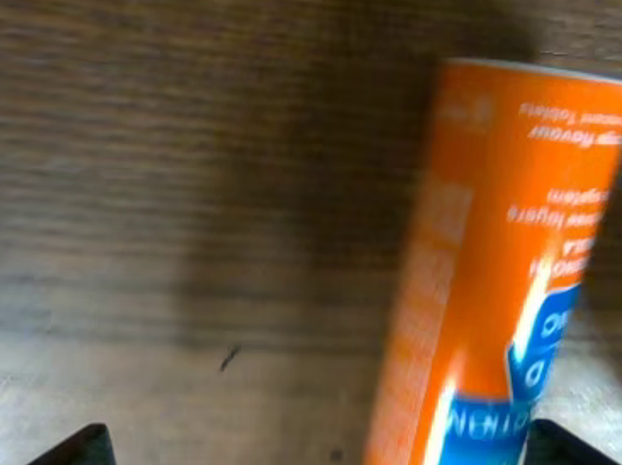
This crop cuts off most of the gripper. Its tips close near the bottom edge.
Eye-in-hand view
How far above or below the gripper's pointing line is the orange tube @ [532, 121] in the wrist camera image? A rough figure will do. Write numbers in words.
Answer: up: two inches
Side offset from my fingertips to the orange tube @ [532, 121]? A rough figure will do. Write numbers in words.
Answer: right: one inch
